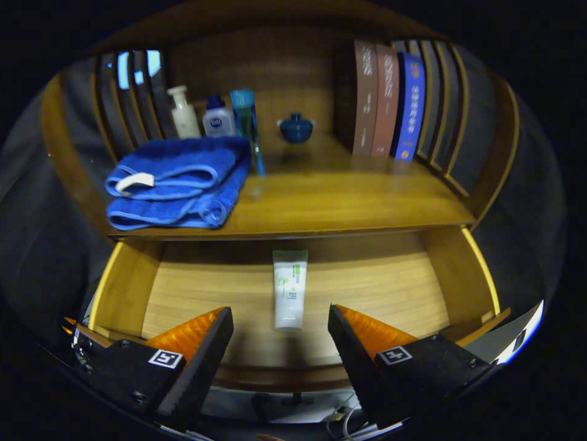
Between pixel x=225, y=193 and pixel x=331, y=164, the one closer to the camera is pixel x=225, y=193.
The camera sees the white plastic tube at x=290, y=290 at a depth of 0.250m.
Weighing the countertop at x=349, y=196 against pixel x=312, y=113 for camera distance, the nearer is the countertop at x=349, y=196.
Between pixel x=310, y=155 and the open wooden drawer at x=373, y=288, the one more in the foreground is the open wooden drawer at x=373, y=288.
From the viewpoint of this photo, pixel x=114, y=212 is 0.170m away.
